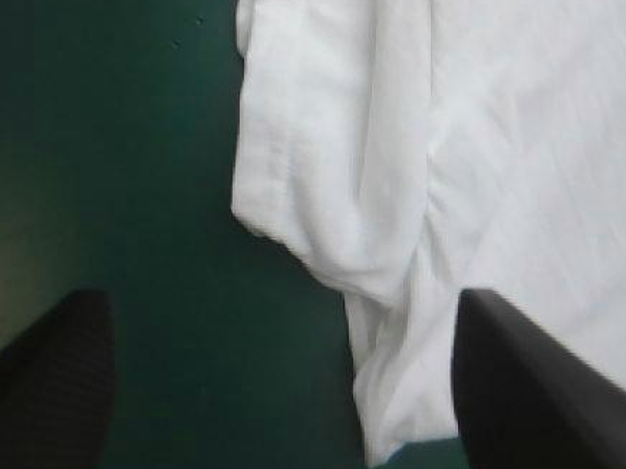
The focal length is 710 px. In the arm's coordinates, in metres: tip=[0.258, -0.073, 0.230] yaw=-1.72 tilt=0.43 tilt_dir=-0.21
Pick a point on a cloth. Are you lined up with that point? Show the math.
Cloth: pixel (493, 33)
Spot straight below the gripper: (276, 262)
Offset right in the picture ~ 0.087 m
Offset up in the picture ~ 0.086 m
Picture right, in the arm's axes = (cos(yaw), sin(yaw)) = (cos(-1.72), sin(-1.72)) = (-0.149, -0.989)
Picture up, in the arm's axes = (-sin(yaw), cos(yaw)) = (0.989, -0.149)
Move = offset right * picture right + offset up * picture up = 0.087 * (-0.149, -0.989) + 0.086 * (0.989, -0.149) = (0.072, -0.099) m
New position = tip + move = (0.258, -0.073) + (0.072, -0.099) = (0.330, -0.172) m
Length of the move = sqrt(0.072**2 + (-0.099)**2) = 0.122 m
Lined up (within 0.02 m)? 0.122 >= 0.02, so no
